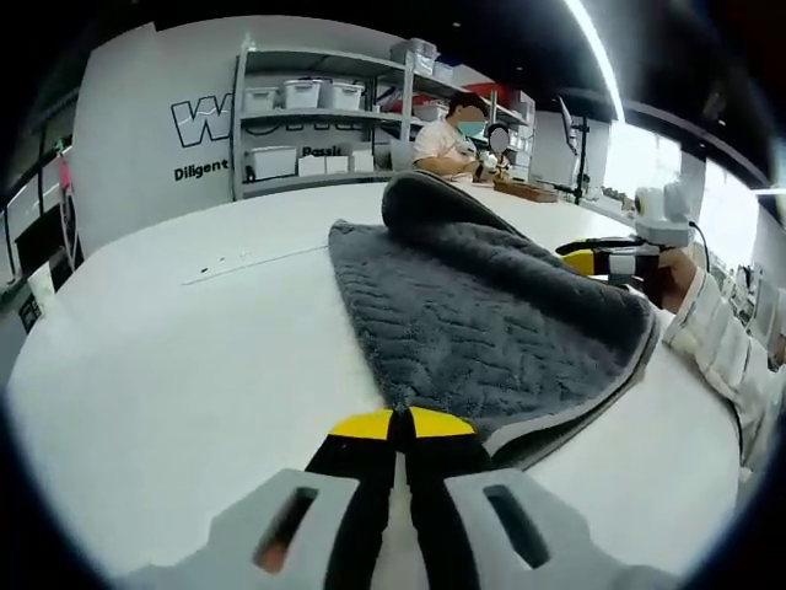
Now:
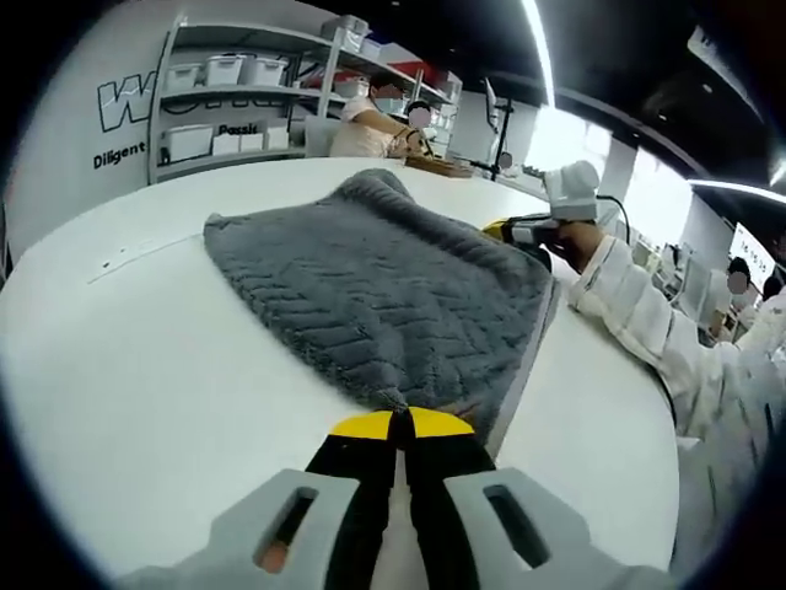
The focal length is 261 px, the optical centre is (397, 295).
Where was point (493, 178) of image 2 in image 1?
[576, 202]
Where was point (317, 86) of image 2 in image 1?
[397, 110]
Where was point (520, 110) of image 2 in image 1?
[593, 127]
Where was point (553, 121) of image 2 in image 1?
[625, 136]
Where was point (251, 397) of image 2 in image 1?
hidden
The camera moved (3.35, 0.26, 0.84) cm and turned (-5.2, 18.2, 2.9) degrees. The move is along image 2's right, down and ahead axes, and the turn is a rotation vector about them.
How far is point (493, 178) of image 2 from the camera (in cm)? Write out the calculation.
Same point in image 1: (576, 202)
Lens distortion: too large to triangulate
Depth by eye ≈ 182.2 cm
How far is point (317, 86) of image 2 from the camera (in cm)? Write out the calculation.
Same point in image 1: (397, 110)
Lens distortion: too large to triangulate
Depth by eye ≈ 206.5 cm
